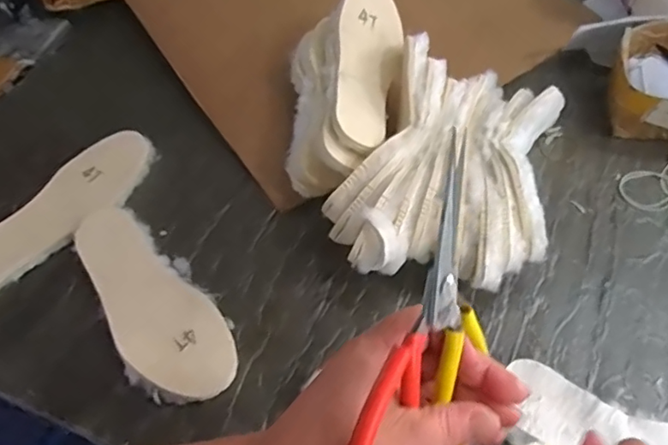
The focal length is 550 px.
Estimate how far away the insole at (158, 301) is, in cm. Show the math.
Opposite edges: (118, 206), (197, 401)
True size ~ 22.5 cm
Apparent size = sqrt((197 - 118)**2 + (401 - 206)**2) = 210 px
Distance = focal length * true size / apparent size = 550 * 22.5 / 210 = 58.9 cm
